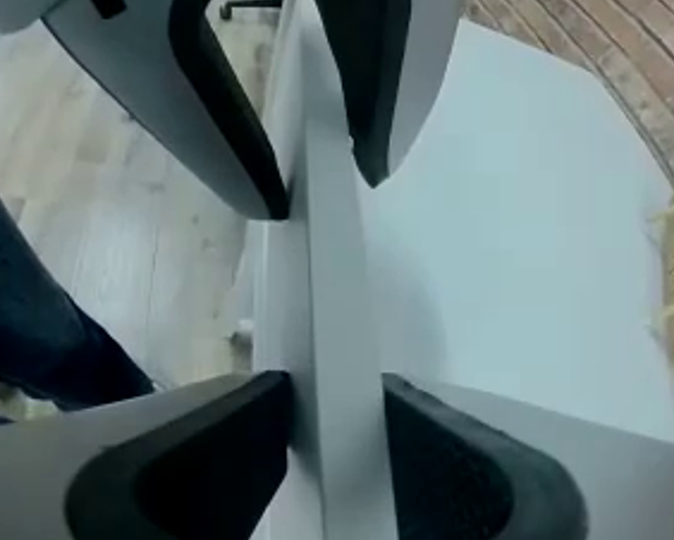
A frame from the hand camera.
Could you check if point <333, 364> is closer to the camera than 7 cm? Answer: no
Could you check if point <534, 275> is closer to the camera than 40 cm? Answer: yes
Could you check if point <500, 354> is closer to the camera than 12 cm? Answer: no
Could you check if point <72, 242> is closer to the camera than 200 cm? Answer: yes
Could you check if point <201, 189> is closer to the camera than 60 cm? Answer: no
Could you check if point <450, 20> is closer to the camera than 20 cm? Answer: yes
